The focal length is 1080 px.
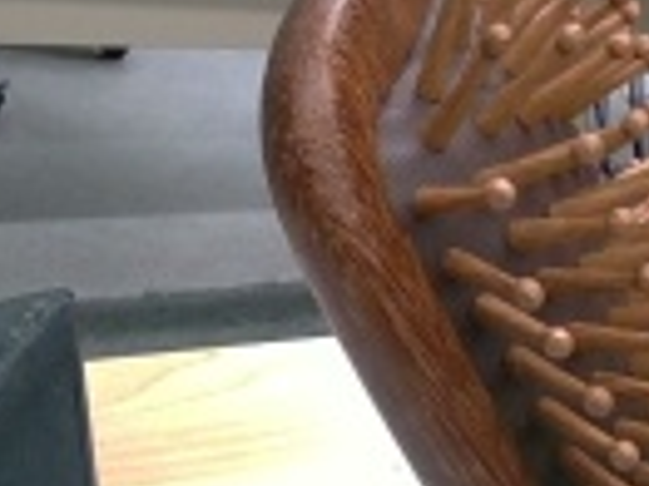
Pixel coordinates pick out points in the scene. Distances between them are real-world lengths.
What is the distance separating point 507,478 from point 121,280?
1428 millimetres

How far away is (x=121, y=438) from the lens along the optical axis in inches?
14.75

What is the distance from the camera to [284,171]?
103 mm

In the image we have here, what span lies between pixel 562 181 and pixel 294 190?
31 mm

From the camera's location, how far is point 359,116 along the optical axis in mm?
105

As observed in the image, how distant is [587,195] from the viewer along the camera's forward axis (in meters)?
0.114

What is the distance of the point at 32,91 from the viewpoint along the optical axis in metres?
1.941

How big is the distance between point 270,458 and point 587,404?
277 millimetres

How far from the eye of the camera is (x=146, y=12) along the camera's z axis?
1.372m

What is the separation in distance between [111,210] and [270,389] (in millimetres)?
1292

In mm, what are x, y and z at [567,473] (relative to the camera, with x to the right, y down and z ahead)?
(27, 25, 115)

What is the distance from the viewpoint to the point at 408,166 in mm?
108

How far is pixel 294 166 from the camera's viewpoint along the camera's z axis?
0.102m

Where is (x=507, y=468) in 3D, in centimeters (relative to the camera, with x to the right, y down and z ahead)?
(2.0, 2.4, 11.2)

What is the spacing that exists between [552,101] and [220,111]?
190.6cm

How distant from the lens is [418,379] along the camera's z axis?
0.107 m

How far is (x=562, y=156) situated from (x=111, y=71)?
2.024m

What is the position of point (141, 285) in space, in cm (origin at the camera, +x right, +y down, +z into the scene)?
(-24.3, 5.8, 151.1)
